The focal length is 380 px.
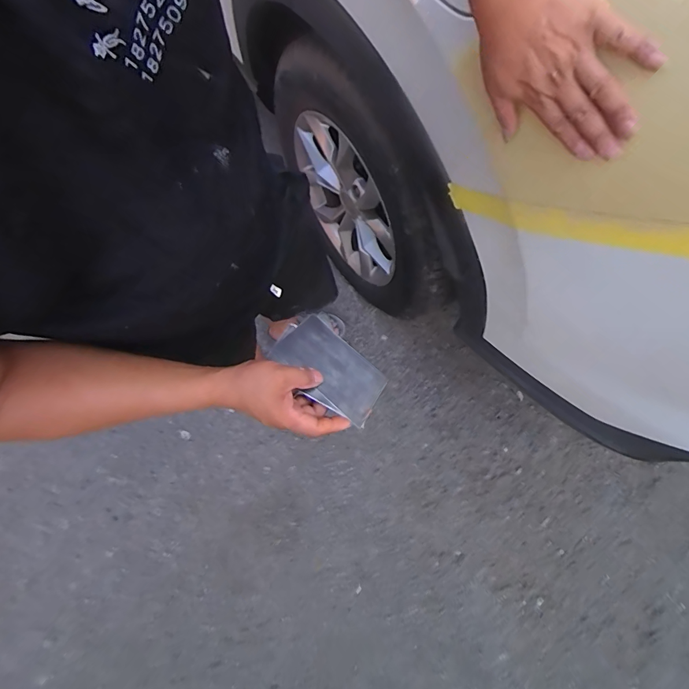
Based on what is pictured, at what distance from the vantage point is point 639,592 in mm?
1165

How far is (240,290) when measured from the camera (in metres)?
0.42

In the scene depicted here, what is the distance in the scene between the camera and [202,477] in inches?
49.61

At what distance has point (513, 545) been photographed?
1208 millimetres

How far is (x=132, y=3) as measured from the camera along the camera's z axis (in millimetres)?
184

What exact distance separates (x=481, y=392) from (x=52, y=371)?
49.89 inches

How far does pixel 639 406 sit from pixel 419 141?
1.704ft

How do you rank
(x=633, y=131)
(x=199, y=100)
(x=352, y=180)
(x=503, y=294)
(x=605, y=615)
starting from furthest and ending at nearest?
(x=605, y=615) → (x=352, y=180) → (x=503, y=294) → (x=633, y=131) → (x=199, y=100)

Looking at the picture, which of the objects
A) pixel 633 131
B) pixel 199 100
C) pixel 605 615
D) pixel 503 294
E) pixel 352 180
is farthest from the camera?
pixel 605 615

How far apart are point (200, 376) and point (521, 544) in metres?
1.23

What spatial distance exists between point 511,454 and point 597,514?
33.2cm

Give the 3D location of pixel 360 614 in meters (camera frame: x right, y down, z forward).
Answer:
(0.050, 0.842, 1.194)

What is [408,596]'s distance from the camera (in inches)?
50.94

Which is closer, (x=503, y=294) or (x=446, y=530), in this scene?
(x=503, y=294)

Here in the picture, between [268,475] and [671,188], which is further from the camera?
[268,475]

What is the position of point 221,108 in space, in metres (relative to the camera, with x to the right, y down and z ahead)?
(-0.084, -0.160, 0.260)

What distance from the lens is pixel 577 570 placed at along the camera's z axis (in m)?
1.18

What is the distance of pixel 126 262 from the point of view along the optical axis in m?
0.27

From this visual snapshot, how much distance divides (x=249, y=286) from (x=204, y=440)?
97.7cm

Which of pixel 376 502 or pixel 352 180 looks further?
pixel 376 502

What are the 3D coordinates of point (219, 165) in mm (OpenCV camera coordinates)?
(-92, -131, 281)

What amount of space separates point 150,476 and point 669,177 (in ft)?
4.72

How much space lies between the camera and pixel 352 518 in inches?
46.89
